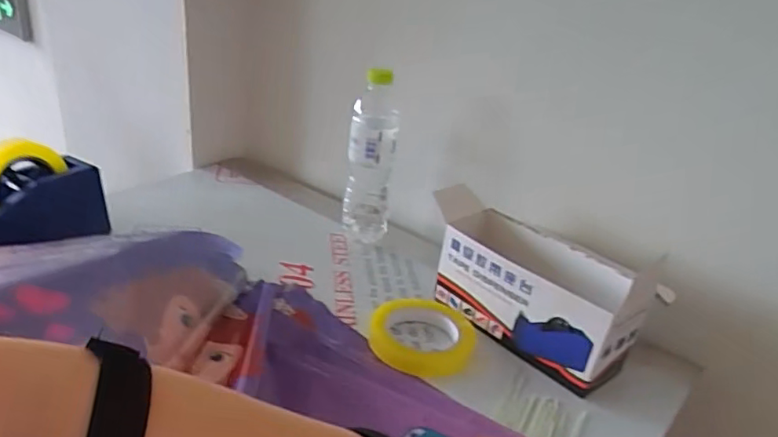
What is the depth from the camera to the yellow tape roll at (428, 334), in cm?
61.8
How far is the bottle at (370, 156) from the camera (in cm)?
74.8
